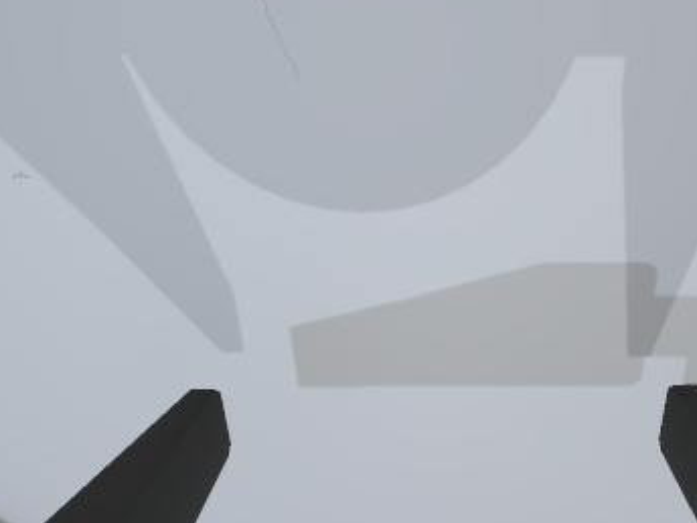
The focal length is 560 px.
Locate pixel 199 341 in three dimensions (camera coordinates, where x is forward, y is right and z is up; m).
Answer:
(0.131, -0.031, -0.018)

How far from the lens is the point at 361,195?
0.368ft

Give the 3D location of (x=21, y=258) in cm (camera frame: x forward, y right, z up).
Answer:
(13.1, -6.6, 0.0)

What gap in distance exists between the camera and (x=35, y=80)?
11.6 centimetres

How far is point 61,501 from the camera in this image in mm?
156

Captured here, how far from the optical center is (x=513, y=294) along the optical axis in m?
0.113

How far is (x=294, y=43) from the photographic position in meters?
0.105

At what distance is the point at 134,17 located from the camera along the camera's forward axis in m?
0.108

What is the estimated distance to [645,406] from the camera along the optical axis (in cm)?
11.7

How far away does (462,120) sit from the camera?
103 mm

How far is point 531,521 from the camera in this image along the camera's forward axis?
0.134 m
